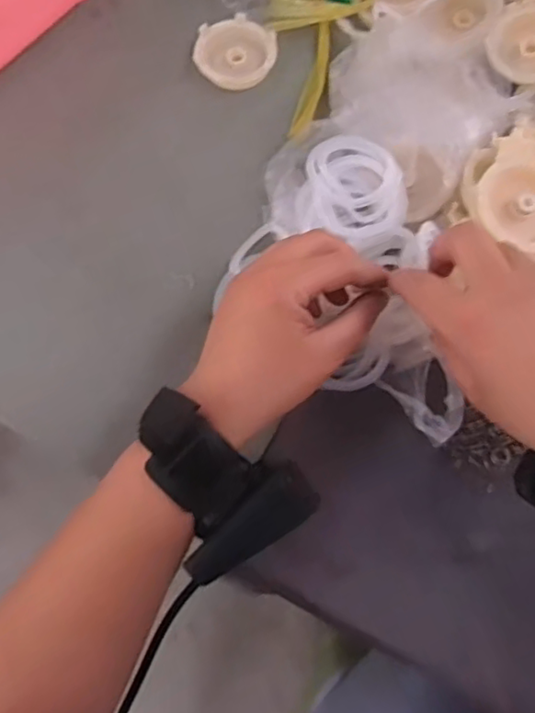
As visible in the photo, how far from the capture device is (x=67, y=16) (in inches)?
18.88

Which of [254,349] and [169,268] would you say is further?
[169,268]

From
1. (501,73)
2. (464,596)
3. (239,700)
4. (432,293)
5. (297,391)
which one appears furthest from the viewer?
(239,700)

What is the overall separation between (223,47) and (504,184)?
0.783 ft

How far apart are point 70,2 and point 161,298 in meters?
0.25

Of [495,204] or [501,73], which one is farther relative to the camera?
[501,73]

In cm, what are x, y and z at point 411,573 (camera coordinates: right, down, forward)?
(7.9, 11.6, 35.8)

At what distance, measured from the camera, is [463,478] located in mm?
366

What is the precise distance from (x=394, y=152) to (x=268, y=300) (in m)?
0.16

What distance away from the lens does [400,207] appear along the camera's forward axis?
15.43 inches

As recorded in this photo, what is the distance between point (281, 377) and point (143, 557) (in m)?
0.12

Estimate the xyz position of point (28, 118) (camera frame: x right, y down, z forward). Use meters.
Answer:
(-0.173, -0.174, 0.465)

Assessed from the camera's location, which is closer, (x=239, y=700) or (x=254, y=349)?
(x=254, y=349)

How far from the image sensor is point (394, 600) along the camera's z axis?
1.164 feet

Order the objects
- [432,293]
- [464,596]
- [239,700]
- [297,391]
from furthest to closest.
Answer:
[239,700]
[464,596]
[297,391]
[432,293]

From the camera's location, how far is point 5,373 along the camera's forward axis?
0.41m

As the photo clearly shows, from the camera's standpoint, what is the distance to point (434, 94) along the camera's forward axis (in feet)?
1.21

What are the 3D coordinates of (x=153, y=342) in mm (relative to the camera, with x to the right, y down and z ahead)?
(-71, -11, 416)

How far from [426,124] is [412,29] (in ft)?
0.19

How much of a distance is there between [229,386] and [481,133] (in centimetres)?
22.3

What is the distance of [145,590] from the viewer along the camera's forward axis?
13.89 inches

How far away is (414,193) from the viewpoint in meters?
0.39

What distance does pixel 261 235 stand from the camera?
1.346 feet
